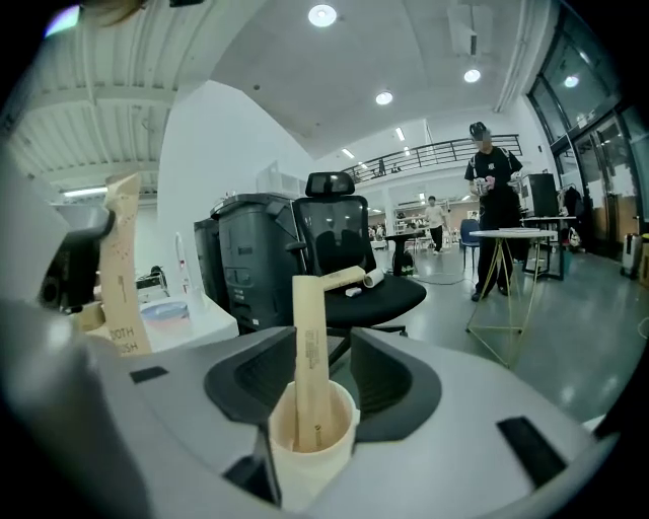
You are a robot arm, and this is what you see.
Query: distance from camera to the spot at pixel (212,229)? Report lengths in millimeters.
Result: 1190 millimeters
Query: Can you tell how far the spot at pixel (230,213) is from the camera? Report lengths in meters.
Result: 0.856 meters
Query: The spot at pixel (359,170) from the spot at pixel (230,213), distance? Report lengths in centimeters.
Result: 620.4 centimeters
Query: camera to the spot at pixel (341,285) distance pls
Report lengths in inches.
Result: 28.2 inches
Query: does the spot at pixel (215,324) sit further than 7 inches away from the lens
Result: Yes
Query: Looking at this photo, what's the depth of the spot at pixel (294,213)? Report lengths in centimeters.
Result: 98.7 centimeters
